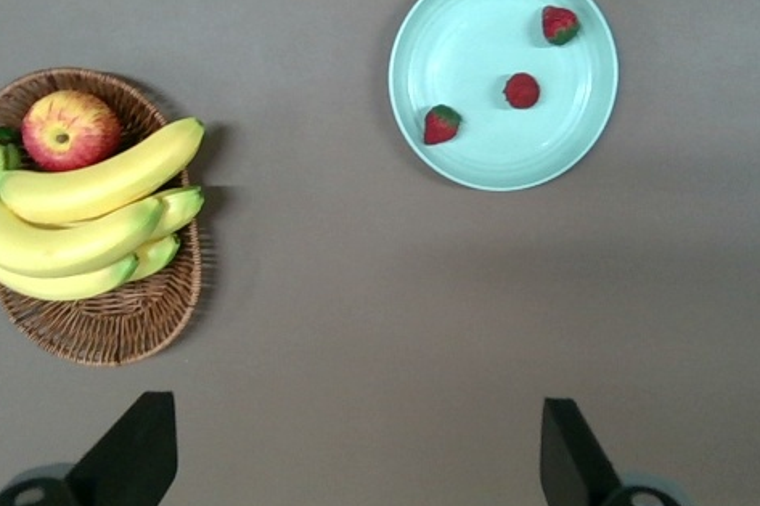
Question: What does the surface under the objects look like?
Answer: It is a plain, smooth grey surface.

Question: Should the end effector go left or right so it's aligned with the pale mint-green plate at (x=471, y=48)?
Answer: Right

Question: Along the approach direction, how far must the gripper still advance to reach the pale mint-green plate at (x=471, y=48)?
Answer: Approximately 409mm

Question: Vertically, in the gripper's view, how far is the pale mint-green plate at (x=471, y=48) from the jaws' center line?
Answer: Up 161mm

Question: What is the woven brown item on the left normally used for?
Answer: It is a basket, normally used for holding or carrying things such as fruit.

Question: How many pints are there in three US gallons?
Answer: There are 24 US pints in three US gallons.

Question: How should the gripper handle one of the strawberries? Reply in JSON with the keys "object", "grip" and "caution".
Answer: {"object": "strawberry", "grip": "close slowly and hold it lightly by the sides", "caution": "it is soft and bruises easily, so do not squeeze hard"}

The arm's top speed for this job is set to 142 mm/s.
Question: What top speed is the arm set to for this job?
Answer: The arm's top speed is set to 142 mm/s.

